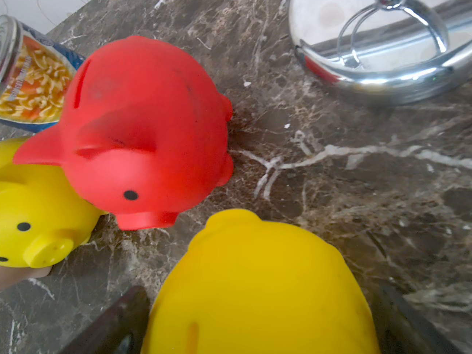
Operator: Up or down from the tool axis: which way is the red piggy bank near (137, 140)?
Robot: Go up.
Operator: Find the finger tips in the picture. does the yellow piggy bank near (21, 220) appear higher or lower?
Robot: In the picture, the yellow piggy bank near (21, 220) appears higher than the finger tips.
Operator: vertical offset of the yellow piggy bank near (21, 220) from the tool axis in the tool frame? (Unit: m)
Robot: The gripper should go 0.036 m down.
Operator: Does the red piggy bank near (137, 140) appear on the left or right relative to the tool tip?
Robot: The red piggy bank near (137, 140)? left.
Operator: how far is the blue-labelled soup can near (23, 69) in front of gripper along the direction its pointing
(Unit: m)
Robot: The blue-labelled soup can near (23, 69): 0.138 m.
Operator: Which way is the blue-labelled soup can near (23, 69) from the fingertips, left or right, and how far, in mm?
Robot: From here, 190 mm left.
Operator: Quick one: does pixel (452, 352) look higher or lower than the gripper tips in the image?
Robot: Pixel (452, 352) is lower in the image.
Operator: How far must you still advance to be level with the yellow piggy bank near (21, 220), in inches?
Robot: 3.3 in from the fingertips.
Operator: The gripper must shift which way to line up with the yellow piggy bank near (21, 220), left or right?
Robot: The yellow piggy bank near (21, 220)? left.
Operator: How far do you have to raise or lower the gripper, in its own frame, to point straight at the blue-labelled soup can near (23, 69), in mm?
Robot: Move the gripper 62 mm up.
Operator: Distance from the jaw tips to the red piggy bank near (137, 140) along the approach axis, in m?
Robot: 0.049 m.
